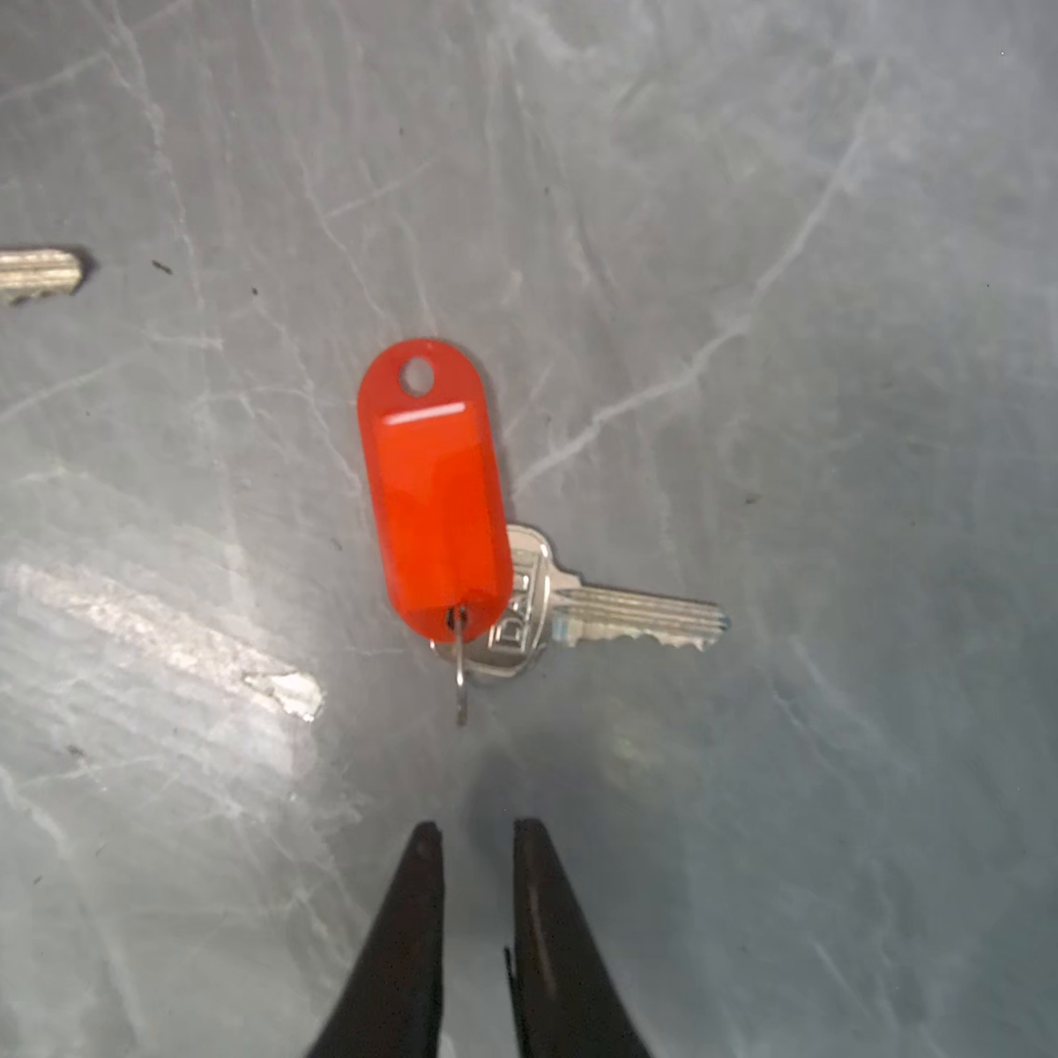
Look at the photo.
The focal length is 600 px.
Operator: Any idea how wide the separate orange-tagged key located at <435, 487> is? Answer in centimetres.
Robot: 2.2cm.
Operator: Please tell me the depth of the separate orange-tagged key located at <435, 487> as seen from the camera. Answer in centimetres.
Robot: 10.0cm.
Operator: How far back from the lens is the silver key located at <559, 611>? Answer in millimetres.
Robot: 107mm.
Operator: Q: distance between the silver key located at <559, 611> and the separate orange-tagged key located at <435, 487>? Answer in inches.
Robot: 1.2in.
